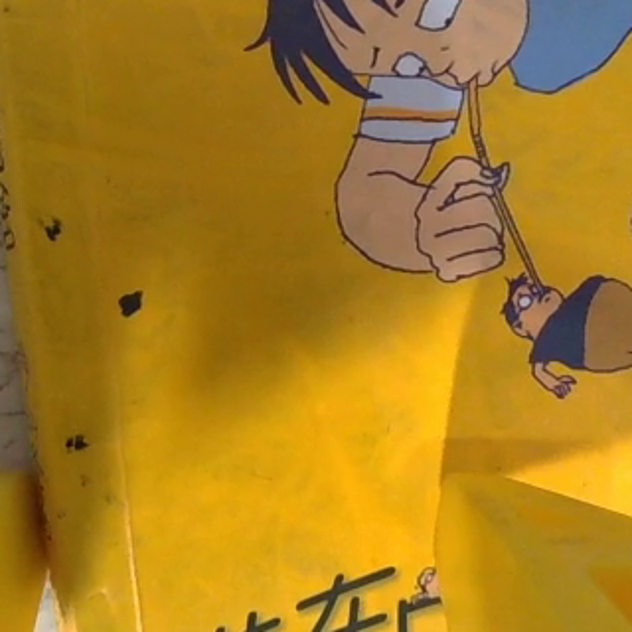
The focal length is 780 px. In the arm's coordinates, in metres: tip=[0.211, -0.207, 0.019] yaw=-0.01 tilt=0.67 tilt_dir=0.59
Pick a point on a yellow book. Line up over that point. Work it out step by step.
Yellow book: at (506, 212)
Where the gripper would land: (238, 510)
Offset right in the picture ≈ 0.034 m
Offset up in the picture ≈ 0.036 m
Picture right, in the arm's axes = (cos(yaw), sin(yaw)) = (cos(-0.01), sin(-0.01)) = (1.000, -0.010)
Picture up, in the arm's axes = (-sin(yaw), cos(yaw)) = (0.010, 1.000)
Move = offset right × picture right + offset up × picture up = 0.034 × (1.000, -0.010) + 0.036 × (0.010, 1.000) = (0.034, 0.036) m
New position = tip + move = (0.211, -0.207) + (0.034, 0.036) = (0.245, -0.171) m
Distance to move = √(0.034² + 0.036²) = 0.050 m
Lined up before moving (within 0.02 m)? 0.050 ≥ 0.02, so no
